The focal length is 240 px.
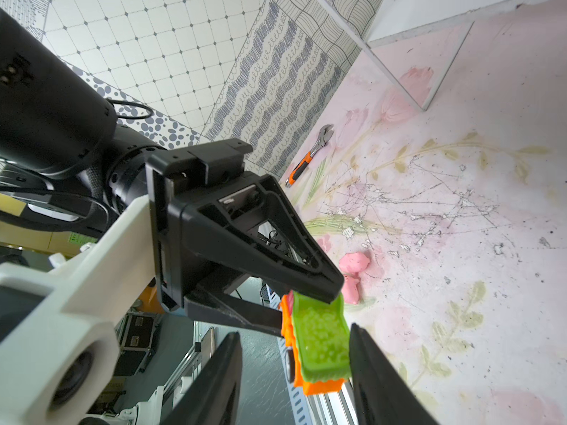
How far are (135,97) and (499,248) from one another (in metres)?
0.75

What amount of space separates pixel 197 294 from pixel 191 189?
0.06 metres

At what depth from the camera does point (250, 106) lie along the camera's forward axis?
66.0 cm

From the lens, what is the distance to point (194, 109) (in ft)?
2.07

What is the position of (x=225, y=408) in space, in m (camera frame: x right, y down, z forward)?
(-0.019, 0.059, 0.079)

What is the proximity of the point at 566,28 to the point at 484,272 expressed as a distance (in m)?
0.29

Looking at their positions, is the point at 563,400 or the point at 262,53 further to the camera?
the point at 262,53

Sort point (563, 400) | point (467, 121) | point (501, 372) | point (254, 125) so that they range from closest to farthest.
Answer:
point (563, 400)
point (501, 372)
point (467, 121)
point (254, 125)

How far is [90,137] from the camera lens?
0.487ft

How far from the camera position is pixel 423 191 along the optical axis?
0.35 metres

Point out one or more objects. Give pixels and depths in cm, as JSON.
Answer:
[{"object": "orange-handled wrench", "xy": [307, 159], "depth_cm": 64.2}]

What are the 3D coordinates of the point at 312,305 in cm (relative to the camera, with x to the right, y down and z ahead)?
(1.5, 4.2, 11.7)

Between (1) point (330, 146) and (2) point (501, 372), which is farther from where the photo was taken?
(1) point (330, 146)

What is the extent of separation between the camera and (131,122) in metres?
0.62

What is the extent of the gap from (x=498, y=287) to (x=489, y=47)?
0.32 metres

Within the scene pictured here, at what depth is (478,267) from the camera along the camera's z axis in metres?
0.27

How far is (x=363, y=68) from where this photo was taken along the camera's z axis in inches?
22.62

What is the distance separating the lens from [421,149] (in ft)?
1.24
